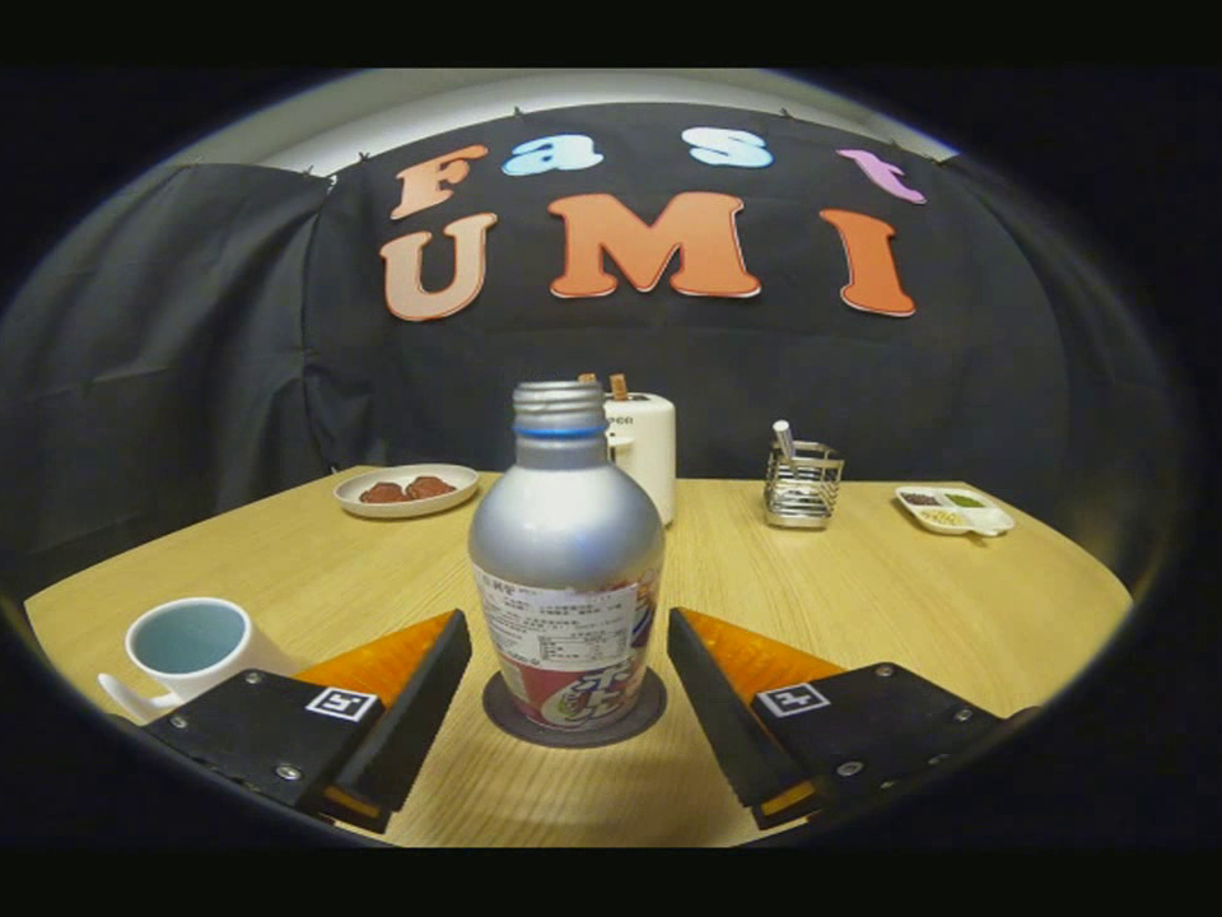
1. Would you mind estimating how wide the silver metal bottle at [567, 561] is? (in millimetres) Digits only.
67
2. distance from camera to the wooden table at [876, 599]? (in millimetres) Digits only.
247
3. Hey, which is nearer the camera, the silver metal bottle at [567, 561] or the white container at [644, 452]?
silver metal bottle
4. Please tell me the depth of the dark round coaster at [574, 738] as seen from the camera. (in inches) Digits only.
6.3
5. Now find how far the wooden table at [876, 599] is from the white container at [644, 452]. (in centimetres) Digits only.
26.6
